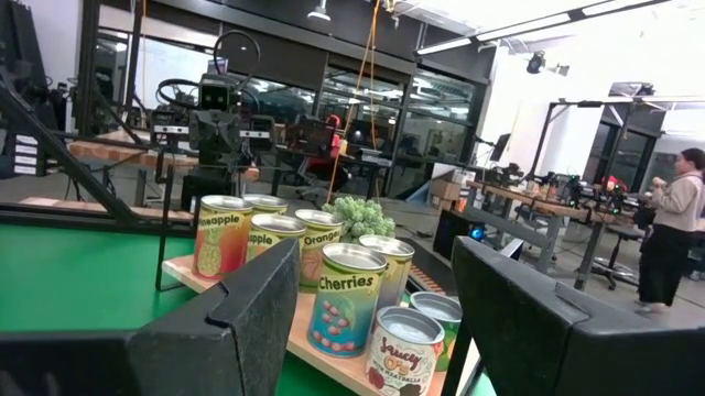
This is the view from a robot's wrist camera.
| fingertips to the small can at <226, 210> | 0.37 m |
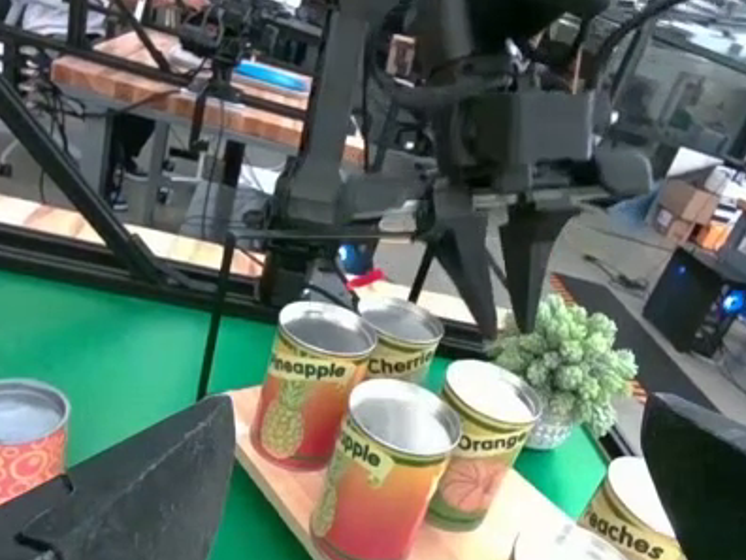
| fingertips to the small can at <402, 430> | 0.24 m |
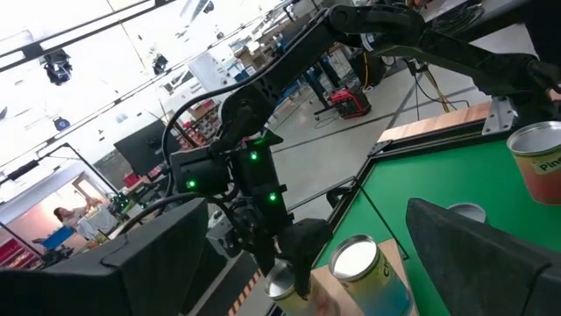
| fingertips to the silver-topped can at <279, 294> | 0.31 m |
